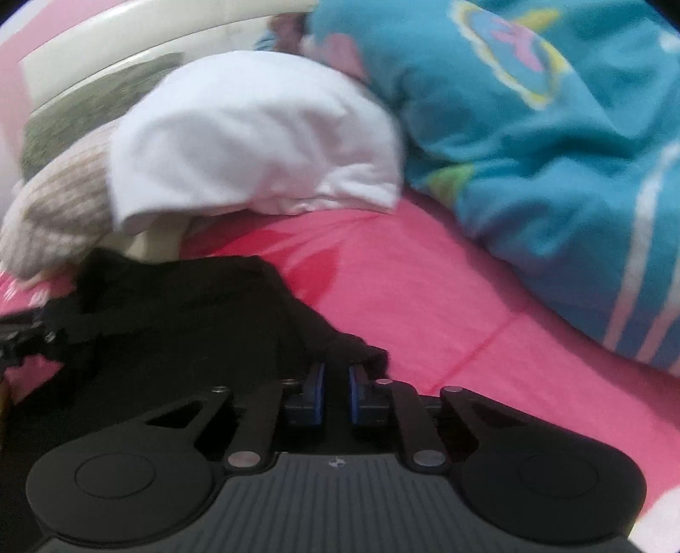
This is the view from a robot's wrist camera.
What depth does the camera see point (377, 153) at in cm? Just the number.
22.5
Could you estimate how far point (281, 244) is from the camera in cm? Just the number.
23.9
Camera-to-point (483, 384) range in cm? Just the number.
14.4
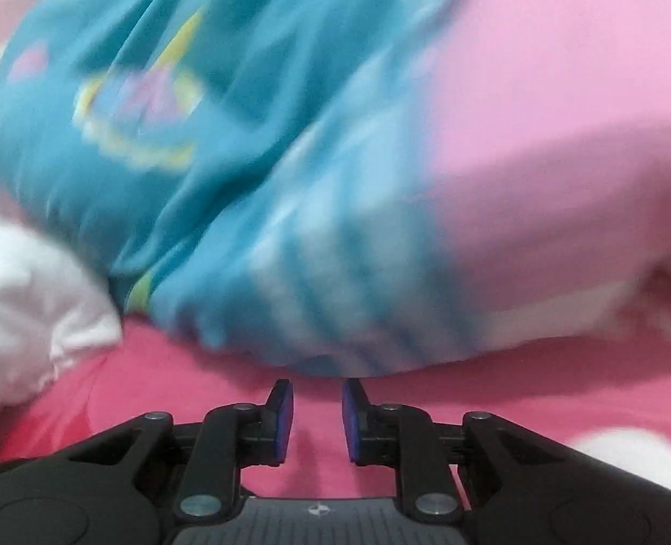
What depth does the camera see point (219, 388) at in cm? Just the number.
18.8
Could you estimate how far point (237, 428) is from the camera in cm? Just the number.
8.4
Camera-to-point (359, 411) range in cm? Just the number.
10.1
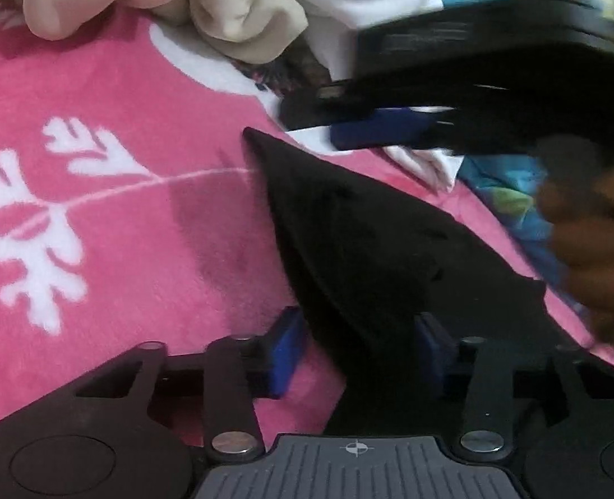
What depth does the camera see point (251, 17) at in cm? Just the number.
26.1
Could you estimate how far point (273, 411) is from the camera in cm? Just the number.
12.8
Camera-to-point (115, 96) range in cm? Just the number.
17.9
